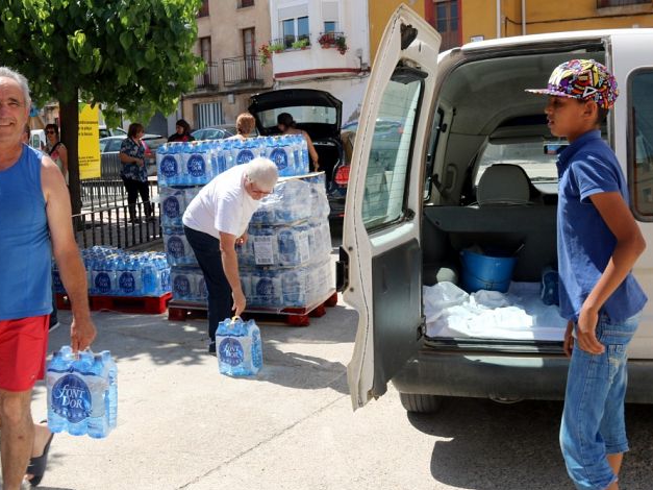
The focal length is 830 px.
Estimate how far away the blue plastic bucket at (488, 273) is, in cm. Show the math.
Edge pixels: (460, 262), (516, 262)
True size ≈ 37.8 cm
Apparent size = 516 - 460 = 56 px
Depth = focal length · true size / apparent size = 830 · 37.8 / 56 = 560.2 cm
